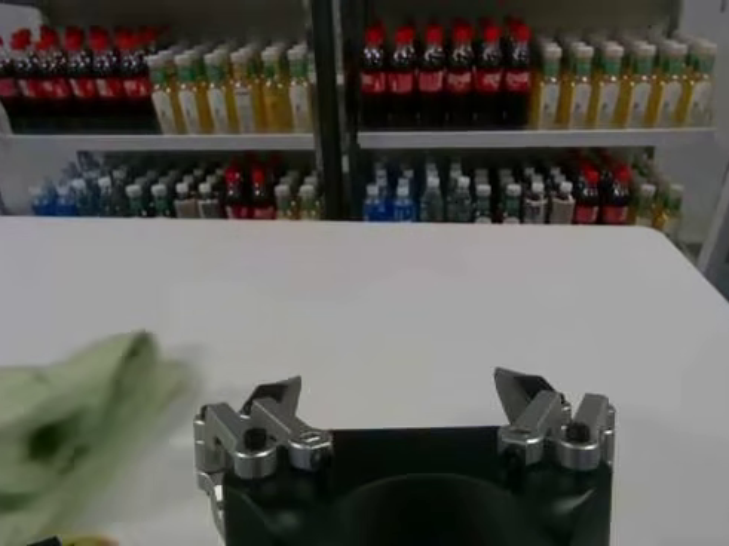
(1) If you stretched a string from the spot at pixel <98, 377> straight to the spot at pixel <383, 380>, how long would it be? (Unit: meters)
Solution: 0.207
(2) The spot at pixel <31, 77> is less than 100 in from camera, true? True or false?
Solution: true
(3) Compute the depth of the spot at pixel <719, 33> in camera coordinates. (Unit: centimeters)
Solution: 115.3
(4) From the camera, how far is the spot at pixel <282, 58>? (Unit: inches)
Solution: 49.1
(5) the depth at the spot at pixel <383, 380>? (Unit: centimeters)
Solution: 37.1
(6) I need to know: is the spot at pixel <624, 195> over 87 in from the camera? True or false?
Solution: false
